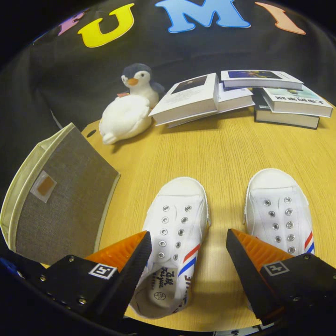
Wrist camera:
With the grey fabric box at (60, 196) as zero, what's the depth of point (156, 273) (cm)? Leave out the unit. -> -6.8
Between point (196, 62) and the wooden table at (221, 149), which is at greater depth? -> point (196, 62)
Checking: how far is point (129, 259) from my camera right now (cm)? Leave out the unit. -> 9.0
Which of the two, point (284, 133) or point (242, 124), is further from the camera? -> point (242, 124)
